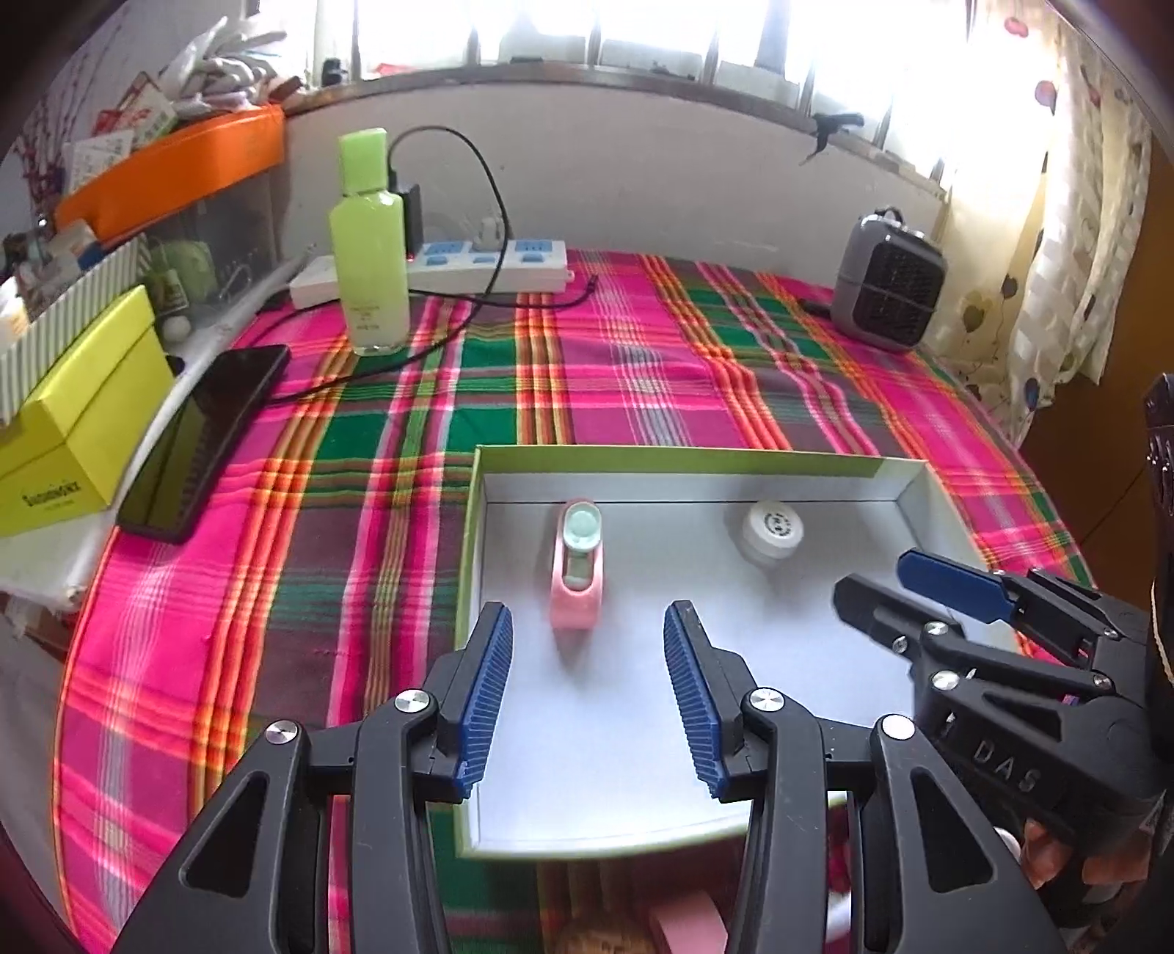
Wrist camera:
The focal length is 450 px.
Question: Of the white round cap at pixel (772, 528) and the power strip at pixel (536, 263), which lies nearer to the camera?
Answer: white round cap

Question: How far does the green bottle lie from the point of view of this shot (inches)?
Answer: 8.2

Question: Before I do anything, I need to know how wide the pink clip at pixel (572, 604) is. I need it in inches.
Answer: 0.7

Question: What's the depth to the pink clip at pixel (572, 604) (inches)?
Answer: 6.1

